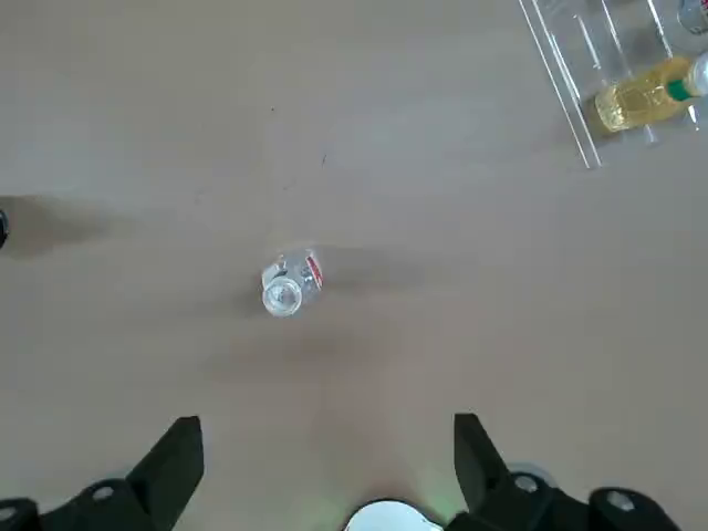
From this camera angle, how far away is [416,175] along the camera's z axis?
619 millimetres

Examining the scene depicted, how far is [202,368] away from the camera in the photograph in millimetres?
674

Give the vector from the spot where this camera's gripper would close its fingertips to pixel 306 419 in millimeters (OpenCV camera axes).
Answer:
(-69, 189, 528)

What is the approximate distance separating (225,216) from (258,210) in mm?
51

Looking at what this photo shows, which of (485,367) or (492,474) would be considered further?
(485,367)

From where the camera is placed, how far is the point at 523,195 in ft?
2.034

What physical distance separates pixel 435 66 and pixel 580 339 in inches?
18.00

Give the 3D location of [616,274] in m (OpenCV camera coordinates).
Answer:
(0.389, 0.011, 0.634)

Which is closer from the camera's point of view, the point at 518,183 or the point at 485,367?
the point at 518,183

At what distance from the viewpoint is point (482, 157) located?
2.011ft

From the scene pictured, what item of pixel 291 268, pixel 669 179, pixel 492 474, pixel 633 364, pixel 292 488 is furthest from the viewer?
pixel 292 488

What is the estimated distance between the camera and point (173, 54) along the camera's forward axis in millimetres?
601

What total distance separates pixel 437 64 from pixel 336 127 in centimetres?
16.5

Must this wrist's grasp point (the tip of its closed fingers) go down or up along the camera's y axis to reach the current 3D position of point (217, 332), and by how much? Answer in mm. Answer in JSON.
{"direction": "down", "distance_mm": 46}

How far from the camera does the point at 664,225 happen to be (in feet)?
2.036

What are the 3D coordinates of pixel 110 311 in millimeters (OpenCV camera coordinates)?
(-382, 69, 663)

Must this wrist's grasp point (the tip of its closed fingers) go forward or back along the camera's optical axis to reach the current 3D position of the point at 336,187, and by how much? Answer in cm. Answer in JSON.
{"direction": "forward", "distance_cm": 46.9}

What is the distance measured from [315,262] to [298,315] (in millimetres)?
115

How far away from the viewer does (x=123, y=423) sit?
2.270ft

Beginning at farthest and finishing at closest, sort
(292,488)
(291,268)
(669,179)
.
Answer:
(292,488), (669,179), (291,268)

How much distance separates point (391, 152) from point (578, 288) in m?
0.345

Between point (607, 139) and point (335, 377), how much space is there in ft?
1.742

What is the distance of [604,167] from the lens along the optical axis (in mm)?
611

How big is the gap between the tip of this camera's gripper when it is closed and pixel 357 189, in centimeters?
49.8

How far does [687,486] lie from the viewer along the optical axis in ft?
2.246

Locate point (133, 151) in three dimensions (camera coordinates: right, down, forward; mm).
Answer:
(-325, -170, 623)

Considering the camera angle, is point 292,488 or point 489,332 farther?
point 292,488
